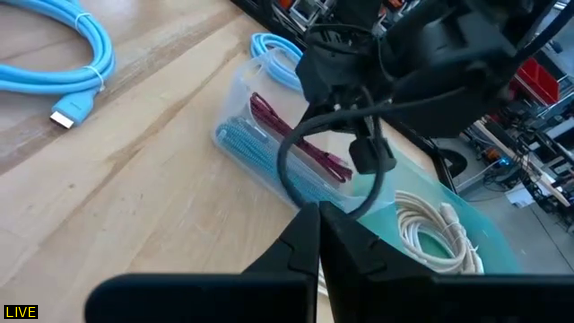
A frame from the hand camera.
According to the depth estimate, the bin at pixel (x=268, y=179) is 12.4 in from the camera.
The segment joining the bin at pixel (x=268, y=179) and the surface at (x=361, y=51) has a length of 6.3 in.
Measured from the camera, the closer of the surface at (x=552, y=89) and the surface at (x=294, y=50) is the surface at (x=294, y=50).
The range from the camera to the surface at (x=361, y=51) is 10.9 in.
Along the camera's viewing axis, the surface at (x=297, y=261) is 2.4 in out.
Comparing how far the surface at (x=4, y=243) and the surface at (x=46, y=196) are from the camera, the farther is the surface at (x=46, y=196).
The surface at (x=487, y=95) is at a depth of 7.6 in.
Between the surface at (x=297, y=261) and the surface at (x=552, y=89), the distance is 219.4 in.
